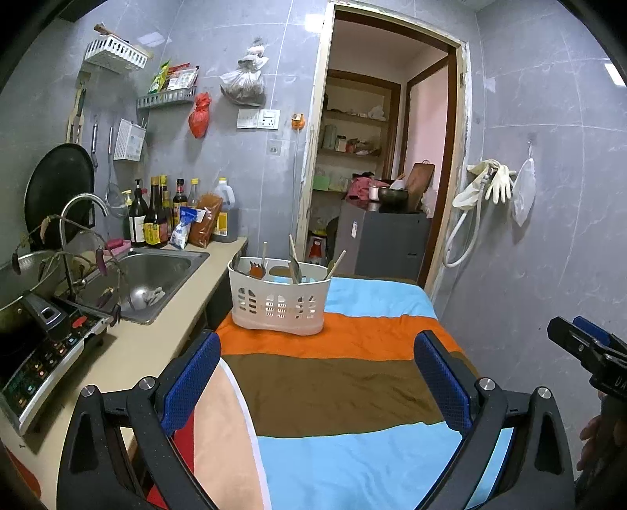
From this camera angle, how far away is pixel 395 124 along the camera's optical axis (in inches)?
76.32

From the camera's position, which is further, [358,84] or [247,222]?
[358,84]

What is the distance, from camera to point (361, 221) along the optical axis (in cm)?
141.2

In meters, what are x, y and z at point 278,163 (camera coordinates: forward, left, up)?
(0.914, 0.148, 0.415)

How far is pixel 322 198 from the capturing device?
223.1 centimetres

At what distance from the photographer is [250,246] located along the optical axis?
1035 mm

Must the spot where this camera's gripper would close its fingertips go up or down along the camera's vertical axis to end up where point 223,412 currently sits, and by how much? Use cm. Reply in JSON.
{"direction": "down", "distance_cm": 16.9}

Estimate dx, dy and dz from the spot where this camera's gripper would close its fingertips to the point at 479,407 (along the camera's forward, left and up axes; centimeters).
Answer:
(-7.5, -5.6, -1.3)

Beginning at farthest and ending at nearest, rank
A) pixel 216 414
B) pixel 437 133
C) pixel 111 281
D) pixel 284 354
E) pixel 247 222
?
pixel 437 133
pixel 247 222
pixel 111 281
pixel 284 354
pixel 216 414

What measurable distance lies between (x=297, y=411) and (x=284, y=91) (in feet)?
3.438

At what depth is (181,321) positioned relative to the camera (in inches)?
17.03

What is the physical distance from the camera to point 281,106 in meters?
0.821

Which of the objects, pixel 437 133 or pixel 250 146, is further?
pixel 437 133

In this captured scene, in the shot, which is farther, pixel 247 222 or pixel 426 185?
pixel 426 185

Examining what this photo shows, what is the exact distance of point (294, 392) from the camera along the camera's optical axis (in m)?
0.325

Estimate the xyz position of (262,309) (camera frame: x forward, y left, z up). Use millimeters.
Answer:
(433, 96, -83)

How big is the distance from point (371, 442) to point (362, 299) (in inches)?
15.60

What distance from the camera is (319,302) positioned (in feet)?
1.449

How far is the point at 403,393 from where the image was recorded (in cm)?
32.8

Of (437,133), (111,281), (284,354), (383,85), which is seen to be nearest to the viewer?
(284,354)

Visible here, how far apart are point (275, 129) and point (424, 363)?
3.240 feet

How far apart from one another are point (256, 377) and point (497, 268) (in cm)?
103.4

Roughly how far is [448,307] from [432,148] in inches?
43.88

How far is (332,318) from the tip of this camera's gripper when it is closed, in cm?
41.0

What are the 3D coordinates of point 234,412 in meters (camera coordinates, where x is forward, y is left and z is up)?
(0.274, 0.112, -0.204)

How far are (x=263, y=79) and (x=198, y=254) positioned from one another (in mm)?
731

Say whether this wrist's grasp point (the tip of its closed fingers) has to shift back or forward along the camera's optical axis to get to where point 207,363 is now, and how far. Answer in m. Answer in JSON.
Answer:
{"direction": "back", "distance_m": 0.037}
